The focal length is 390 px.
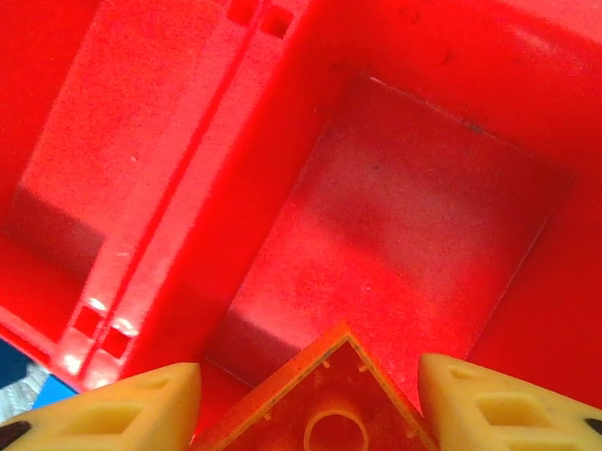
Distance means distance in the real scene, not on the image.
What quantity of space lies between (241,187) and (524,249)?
11.6 centimetres

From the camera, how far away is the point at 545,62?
0.316 ft

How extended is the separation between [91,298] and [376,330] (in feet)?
0.360

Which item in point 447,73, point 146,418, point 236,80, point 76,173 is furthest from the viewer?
point 76,173

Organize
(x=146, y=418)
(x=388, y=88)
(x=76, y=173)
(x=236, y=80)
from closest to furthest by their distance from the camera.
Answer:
(x=146, y=418) < (x=236, y=80) < (x=388, y=88) < (x=76, y=173)

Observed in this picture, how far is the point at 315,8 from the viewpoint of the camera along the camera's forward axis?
9.4cm

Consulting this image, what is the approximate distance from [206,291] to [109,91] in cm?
11.3

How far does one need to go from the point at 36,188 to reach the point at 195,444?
0.529ft

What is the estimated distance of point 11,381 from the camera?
6.99 inches

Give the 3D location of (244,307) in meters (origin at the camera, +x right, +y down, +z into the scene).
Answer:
(-0.025, 0.036, 0.173)

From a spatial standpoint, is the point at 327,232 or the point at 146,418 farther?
the point at 327,232

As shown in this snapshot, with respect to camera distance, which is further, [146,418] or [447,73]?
[447,73]

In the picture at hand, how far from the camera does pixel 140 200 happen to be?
0.321 feet

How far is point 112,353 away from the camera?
0.326 ft

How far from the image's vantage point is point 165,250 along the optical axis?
0.097 metres

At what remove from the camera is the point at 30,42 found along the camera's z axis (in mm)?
161

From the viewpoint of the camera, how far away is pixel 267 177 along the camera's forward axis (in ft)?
0.426

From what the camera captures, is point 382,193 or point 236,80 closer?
point 236,80

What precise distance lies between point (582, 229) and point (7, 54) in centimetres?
22.3

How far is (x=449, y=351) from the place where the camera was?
0.160 meters

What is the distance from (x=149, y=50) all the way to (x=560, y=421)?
7.66 inches

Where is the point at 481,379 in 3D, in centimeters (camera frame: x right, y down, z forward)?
(3.5, 3.0, 7.6)

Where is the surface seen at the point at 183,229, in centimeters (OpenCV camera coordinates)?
(-2.9, 0.1, 9.6)
